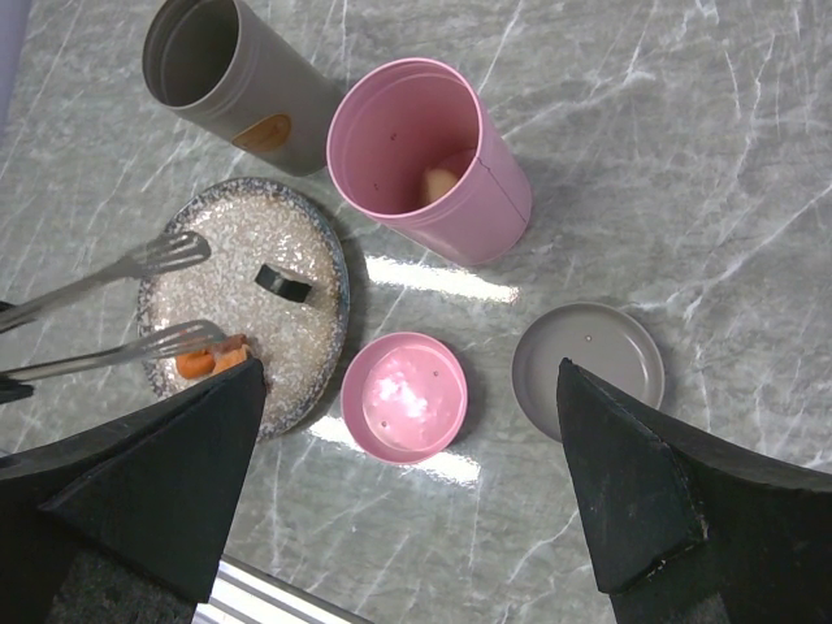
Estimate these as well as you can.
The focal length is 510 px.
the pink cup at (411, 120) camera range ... 15.3in.
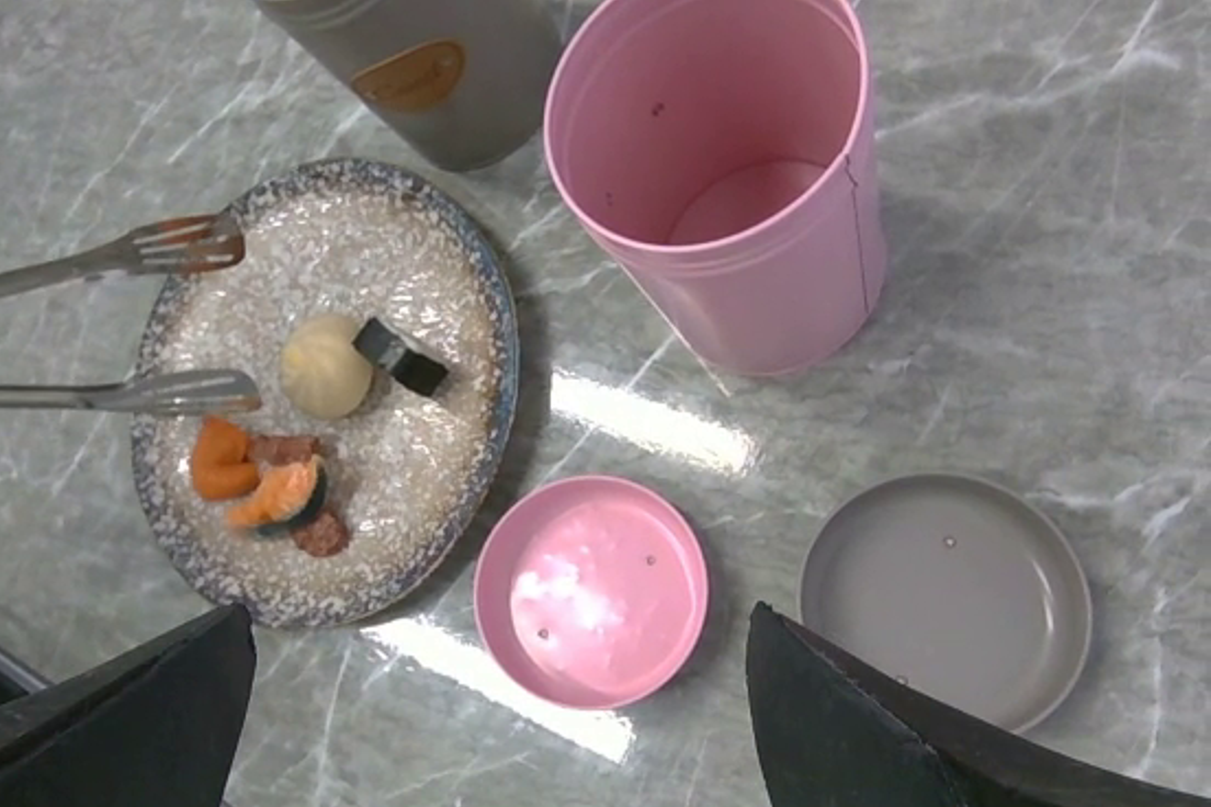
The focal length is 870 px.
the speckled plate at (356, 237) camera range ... 20.0in.
